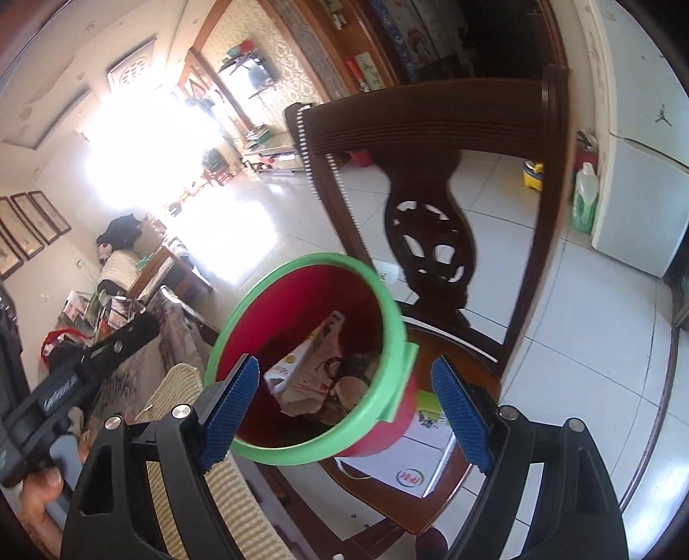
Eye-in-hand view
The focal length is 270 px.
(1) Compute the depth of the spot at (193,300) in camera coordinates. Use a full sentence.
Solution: In camera coordinates, the spot at (193,300) has a depth of 2.15 m.
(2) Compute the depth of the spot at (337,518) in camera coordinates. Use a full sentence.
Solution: In camera coordinates, the spot at (337,518) has a depth of 0.75 m.
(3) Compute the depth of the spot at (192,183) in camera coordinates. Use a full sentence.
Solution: In camera coordinates, the spot at (192,183) has a depth of 4.34 m.
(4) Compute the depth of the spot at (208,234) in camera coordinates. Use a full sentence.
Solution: In camera coordinates, the spot at (208,234) has a depth of 3.01 m.
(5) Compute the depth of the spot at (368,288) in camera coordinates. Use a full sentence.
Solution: In camera coordinates, the spot at (368,288) has a depth of 0.29 m.
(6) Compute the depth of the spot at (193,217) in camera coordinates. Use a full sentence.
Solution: In camera coordinates, the spot at (193,217) has a depth of 3.89 m.
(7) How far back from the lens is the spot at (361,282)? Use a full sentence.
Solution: The camera sees the spot at (361,282) at a depth of 0.30 m.
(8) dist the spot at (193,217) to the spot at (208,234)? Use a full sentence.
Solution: Taking depth into account, the spot at (193,217) and the spot at (208,234) are 1.34 m apart.
